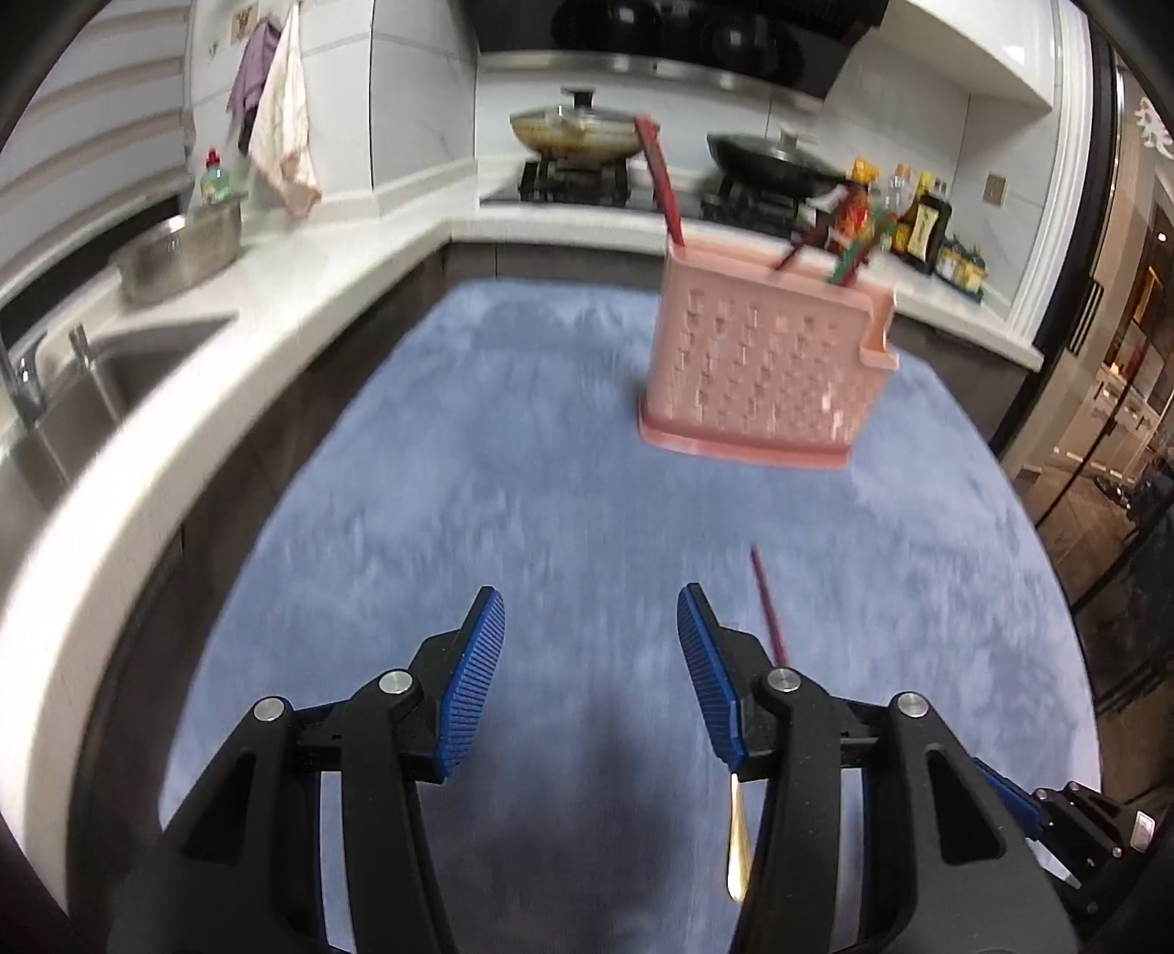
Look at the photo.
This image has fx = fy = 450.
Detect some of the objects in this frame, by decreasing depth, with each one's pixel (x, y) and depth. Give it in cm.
1. gas stove: [726, 202]; 86.3 cm
2. black wok: [778, 166]; 67.8 cm
3. pink plastic basket: [753, 362]; 28.0 cm
4. red chopstick: [646, 129]; 23.1 cm

